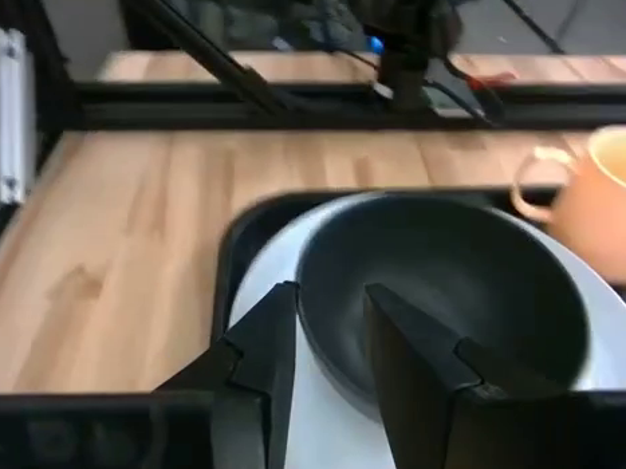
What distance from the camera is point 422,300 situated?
276 mm

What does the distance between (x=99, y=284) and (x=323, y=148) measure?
0.248 meters

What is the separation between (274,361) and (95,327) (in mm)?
278

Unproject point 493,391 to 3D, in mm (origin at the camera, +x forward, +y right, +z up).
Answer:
(59, 24, -21)

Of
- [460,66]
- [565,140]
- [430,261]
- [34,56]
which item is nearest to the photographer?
[430,261]

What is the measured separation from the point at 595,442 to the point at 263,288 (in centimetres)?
26.1

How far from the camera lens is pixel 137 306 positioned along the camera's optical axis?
1.029 feet

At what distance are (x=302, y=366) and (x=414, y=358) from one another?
0.208 m

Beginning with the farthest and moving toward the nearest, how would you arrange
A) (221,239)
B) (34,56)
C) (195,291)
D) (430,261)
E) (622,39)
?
(622,39) → (34,56) → (221,239) → (195,291) → (430,261)

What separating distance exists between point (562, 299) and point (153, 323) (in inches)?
10.03

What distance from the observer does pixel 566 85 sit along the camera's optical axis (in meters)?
0.530

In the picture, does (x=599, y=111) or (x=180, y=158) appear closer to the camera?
(x=180, y=158)

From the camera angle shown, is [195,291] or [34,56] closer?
[195,291]

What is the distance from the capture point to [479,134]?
47.8 cm

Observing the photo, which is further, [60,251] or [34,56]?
[34,56]

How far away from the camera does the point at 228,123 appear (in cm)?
46.4

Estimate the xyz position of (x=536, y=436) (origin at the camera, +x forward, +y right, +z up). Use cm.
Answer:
(4.3, 2.2, -2.0)

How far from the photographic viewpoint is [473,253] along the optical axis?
10.69 inches

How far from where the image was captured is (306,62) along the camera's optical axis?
22.49 inches

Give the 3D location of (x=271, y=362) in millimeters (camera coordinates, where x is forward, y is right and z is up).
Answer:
(67, -6, -20)

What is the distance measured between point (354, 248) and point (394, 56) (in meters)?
0.253

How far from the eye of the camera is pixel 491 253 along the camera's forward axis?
0.875ft

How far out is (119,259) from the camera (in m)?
0.343
